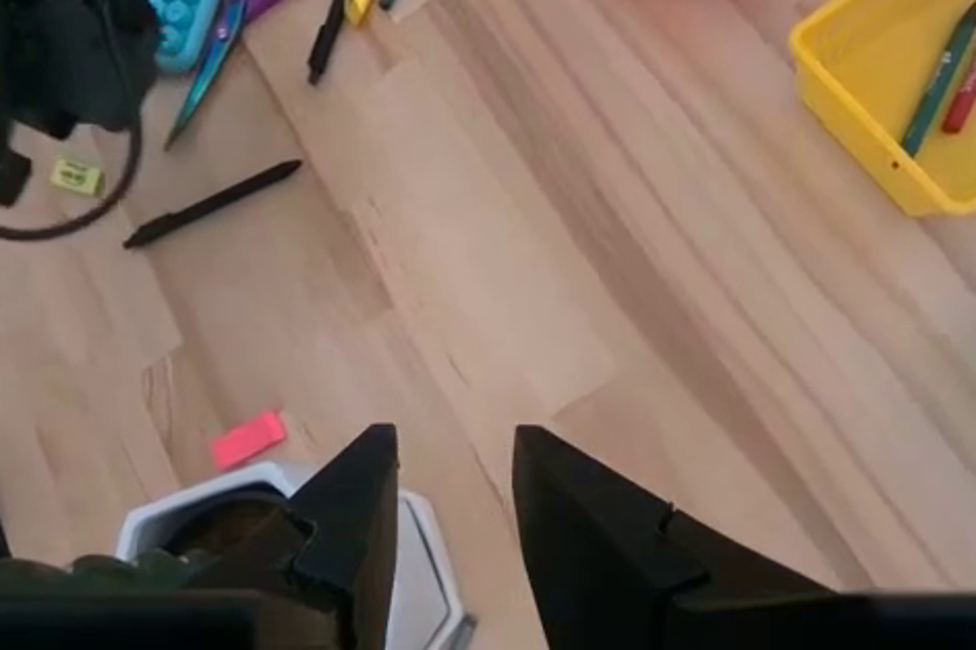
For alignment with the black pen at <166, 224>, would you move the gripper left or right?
Should be left.
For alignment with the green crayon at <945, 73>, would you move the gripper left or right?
Should be right.
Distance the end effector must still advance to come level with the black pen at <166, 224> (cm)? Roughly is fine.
It's 37cm.
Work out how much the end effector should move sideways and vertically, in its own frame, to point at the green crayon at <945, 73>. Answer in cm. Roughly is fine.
Move the gripper 26cm right and 6cm up.
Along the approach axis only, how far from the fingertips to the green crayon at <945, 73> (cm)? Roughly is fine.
26cm from the fingertips.
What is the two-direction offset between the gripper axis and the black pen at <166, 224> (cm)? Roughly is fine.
It's 17cm left and 4cm down.
